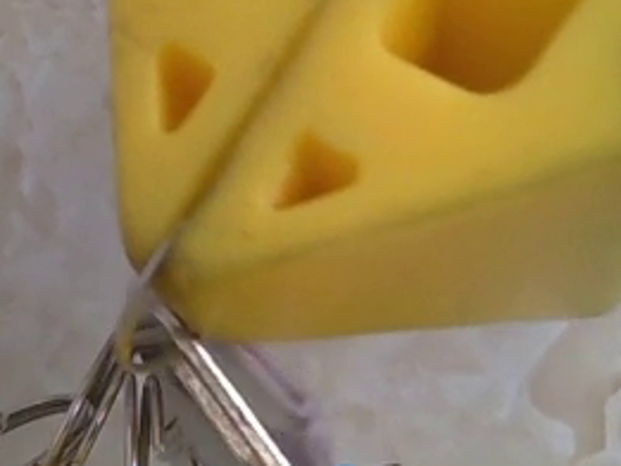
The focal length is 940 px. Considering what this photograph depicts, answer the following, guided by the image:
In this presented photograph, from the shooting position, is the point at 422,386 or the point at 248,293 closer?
the point at 248,293

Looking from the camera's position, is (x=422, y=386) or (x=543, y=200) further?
(x=422, y=386)

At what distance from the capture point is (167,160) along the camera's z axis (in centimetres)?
6.8

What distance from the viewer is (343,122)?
0.209ft

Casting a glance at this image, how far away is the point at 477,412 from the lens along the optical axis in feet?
1.031

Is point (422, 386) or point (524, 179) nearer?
point (524, 179)

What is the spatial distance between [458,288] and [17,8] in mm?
397

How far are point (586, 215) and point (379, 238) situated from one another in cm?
1.3

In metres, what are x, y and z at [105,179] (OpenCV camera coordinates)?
(-0.081, -0.021, 0.364)

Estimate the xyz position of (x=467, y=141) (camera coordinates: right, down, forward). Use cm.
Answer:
(1.0, -0.6, 6.1)

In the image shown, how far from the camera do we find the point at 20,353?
0.314m

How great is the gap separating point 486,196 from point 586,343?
0.286m

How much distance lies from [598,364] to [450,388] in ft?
0.161

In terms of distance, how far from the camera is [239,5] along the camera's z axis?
67mm

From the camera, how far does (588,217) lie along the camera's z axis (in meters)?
0.066

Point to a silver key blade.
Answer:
[253, 422]

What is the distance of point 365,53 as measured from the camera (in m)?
0.064

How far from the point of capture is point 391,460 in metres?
0.302
